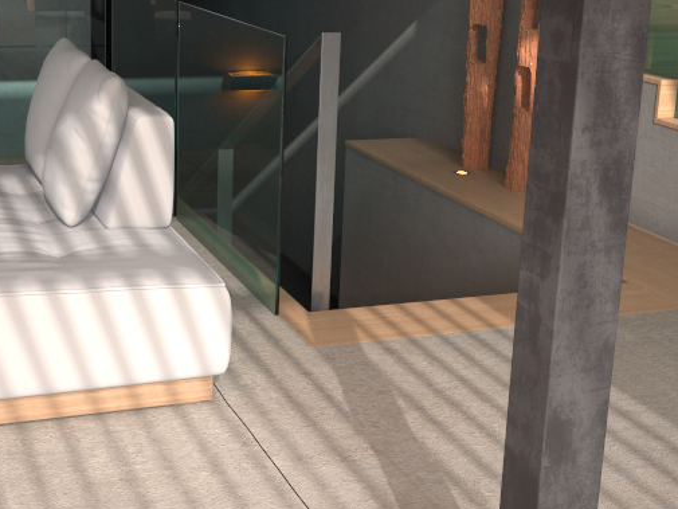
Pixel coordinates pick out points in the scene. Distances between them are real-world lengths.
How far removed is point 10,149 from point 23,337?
350cm

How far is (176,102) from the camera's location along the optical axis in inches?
207

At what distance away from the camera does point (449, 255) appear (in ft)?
20.2

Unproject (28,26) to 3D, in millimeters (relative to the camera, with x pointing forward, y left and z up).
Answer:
(6227, 1661, 1222)

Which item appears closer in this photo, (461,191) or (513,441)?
(513,441)

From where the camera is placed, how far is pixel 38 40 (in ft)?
20.6

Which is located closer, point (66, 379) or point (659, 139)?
point (66, 379)

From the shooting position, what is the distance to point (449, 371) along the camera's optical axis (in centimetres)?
376

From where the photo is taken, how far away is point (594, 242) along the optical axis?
1965 millimetres

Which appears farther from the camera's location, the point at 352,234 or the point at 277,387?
the point at 352,234

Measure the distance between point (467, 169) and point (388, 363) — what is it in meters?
2.98

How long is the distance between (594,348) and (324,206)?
7.54ft

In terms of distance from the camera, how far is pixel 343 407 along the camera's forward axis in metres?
3.46

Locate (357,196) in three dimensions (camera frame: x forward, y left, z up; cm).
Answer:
(717, -11, 35)

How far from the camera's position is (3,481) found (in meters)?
2.92

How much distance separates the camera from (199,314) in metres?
3.28

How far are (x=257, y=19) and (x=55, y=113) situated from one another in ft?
21.0

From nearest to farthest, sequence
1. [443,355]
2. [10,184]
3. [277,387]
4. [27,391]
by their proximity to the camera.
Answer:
1. [27,391]
2. [277,387]
3. [443,355]
4. [10,184]

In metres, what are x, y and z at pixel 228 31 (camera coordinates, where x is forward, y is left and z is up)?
(4.44, 0.42, 0.84)

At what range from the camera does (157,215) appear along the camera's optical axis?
12.4 ft

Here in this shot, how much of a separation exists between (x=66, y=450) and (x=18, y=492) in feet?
0.80

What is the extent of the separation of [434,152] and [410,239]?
0.73m

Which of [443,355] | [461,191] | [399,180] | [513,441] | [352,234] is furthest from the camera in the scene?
[352,234]
